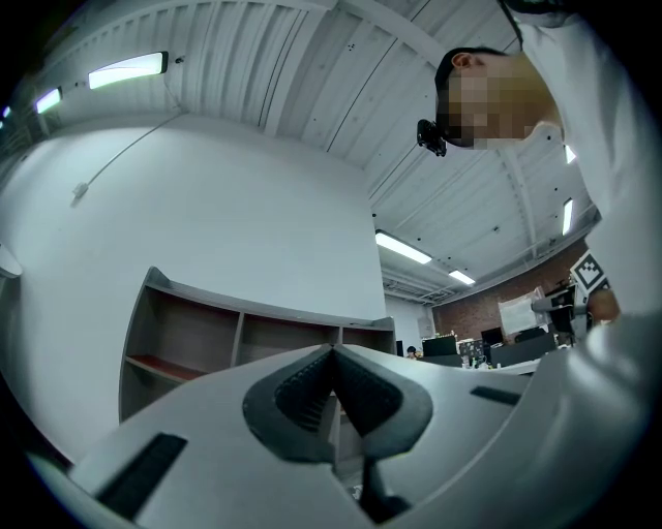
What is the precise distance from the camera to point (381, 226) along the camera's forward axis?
2.388 metres

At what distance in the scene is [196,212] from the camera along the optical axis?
22.12 inches

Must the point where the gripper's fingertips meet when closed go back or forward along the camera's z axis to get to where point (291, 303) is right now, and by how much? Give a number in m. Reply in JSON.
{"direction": "forward", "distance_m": 0.483}

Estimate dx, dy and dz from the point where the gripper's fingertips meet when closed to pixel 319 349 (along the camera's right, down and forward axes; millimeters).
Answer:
(-15, 6, -8)

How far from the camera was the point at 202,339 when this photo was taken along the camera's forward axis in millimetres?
390

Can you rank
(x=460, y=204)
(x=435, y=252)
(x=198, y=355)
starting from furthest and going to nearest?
(x=435, y=252) → (x=460, y=204) → (x=198, y=355)

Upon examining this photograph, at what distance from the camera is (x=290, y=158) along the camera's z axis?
1.066 m

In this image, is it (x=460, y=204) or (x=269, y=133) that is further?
(x=460, y=204)

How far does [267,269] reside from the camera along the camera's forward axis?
0.611 metres

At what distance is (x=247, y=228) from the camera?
65.0 cm

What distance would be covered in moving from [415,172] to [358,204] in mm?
1073

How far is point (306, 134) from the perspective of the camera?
1293 mm

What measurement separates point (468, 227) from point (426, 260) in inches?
41.02

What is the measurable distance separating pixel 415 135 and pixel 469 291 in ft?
16.765

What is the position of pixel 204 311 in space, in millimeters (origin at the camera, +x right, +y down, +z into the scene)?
(-419, 153, 428)

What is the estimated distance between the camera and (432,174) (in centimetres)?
152.3

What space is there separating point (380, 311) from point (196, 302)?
774 mm

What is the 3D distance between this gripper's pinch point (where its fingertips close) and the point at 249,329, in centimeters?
49.5

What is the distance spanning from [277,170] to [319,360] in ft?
3.760

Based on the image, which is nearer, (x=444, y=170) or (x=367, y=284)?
(x=367, y=284)

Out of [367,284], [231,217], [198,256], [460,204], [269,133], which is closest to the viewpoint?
[198,256]

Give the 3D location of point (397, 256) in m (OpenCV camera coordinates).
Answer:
(1.399, -0.190, 3.050)

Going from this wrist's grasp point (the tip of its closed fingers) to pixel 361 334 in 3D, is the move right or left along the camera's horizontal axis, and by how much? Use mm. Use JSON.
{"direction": "right", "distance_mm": 136}

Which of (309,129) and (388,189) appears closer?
(309,129)

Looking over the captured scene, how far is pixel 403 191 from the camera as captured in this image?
1800 millimetres

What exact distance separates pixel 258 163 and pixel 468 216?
2.937 m

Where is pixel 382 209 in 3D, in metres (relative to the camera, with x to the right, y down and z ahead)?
(0.747, -0.810, 2.083)
